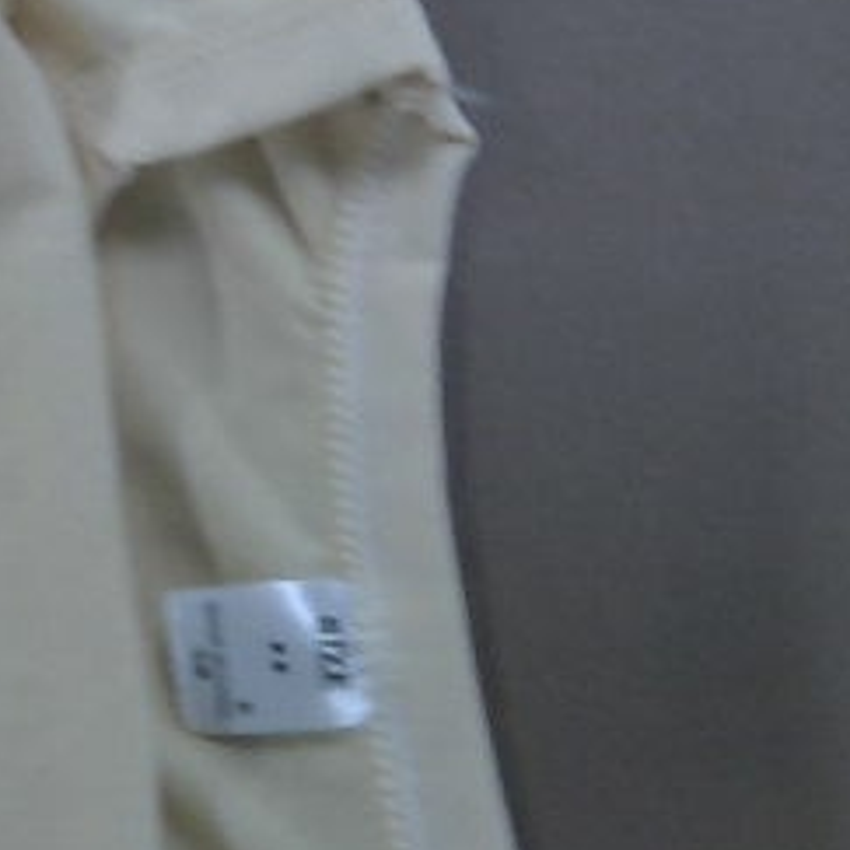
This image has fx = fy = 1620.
What would you say the width of the small white label at (271, 662) is in meters? Return JSON.
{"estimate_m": 0.025}
How far from the camera would you say the small white label at (271, 662) is in meters? Return JSON.
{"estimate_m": 0.221}
